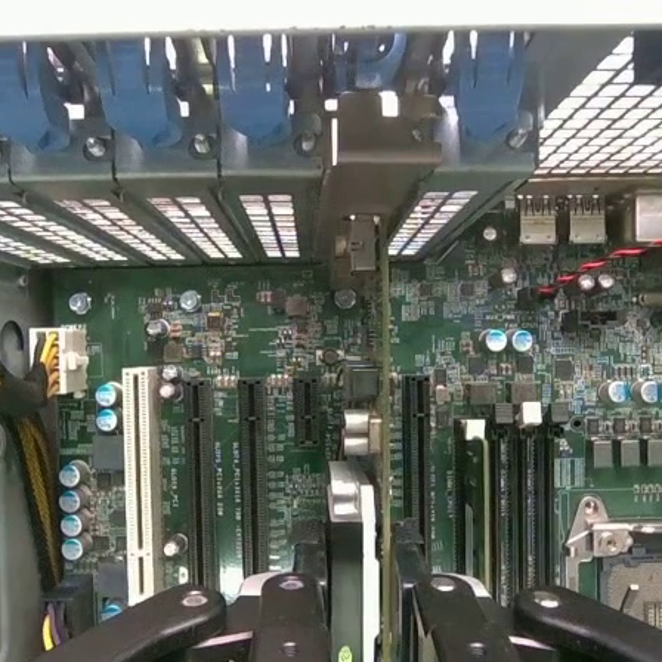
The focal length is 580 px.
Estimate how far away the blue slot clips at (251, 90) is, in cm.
9.7
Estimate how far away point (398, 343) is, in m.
0.222
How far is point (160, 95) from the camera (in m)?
0.099
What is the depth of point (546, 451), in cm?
21.8
